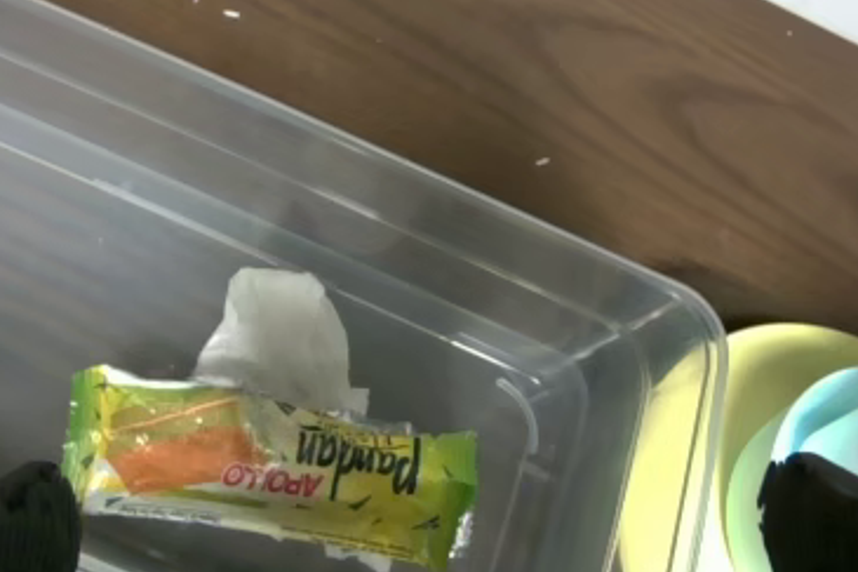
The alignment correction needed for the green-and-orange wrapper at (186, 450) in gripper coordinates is 72 millimeters to the left and 97 millimeters down.
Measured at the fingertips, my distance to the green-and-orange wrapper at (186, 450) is 167 millimeters.
